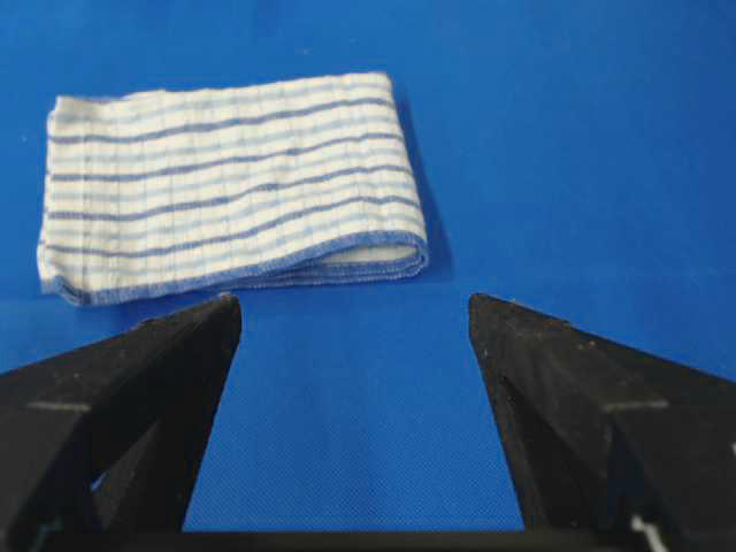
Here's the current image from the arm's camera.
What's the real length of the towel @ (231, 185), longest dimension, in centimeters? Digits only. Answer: 18.3
